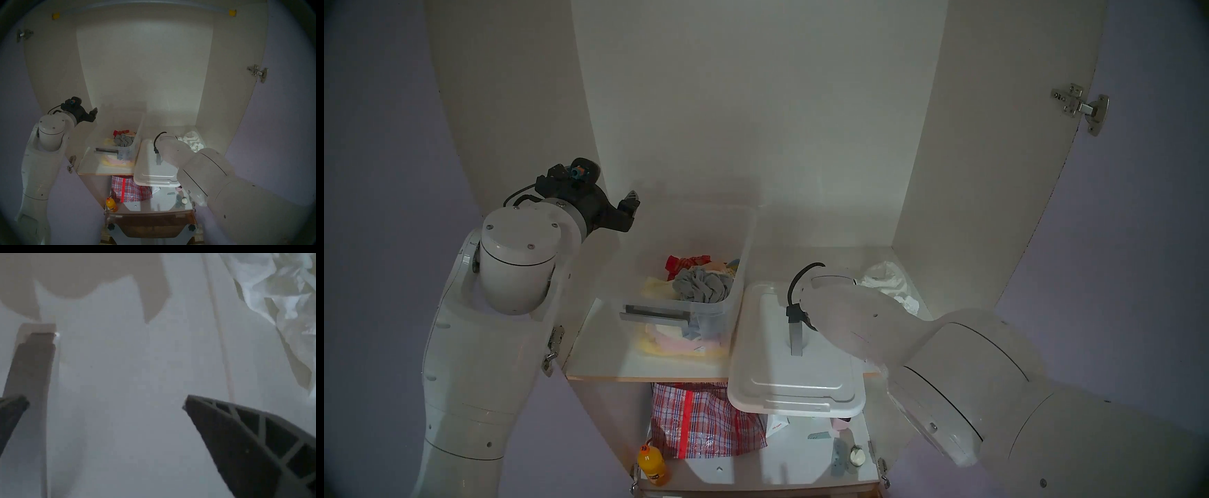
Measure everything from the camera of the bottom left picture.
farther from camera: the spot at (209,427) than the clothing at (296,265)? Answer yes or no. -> no
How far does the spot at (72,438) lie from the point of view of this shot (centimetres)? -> 15.5
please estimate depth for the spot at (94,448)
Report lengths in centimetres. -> 15.7
